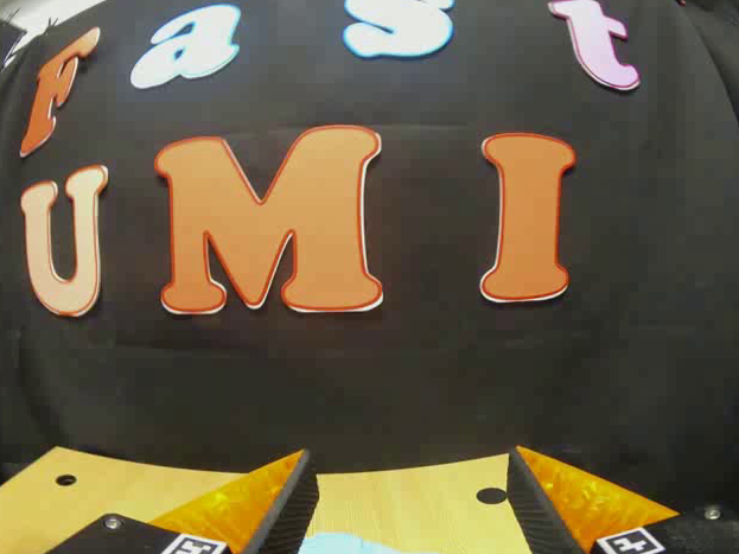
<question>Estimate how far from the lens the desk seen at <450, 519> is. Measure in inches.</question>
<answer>I'd say 18.0 inches.</answer>
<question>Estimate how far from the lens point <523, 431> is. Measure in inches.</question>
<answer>I'd say 25.1 inches.</answer>
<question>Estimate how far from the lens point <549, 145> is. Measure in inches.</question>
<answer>I'd say 22.4 inches.</answer>
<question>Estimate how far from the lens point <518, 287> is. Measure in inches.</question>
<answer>I'd say 23.4 inches.</answer>
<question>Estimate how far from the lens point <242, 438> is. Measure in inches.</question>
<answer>I'd say 23.6 inches.</answer>
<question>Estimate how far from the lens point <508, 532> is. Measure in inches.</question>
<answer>I'd say 15.7 inches.</answer>
